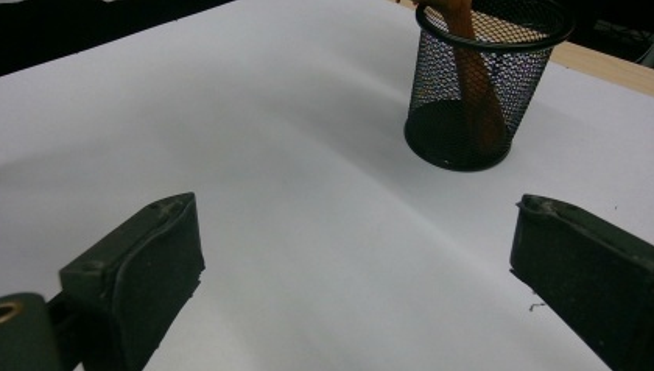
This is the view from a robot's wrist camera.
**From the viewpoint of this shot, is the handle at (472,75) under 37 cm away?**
yes

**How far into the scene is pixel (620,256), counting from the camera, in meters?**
0.061 m

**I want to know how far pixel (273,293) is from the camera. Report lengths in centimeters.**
19.5 cm

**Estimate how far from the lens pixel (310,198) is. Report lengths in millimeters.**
240 mm

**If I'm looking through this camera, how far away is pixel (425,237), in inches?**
8.5 in

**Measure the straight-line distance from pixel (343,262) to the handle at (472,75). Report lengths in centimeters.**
13.5 cm

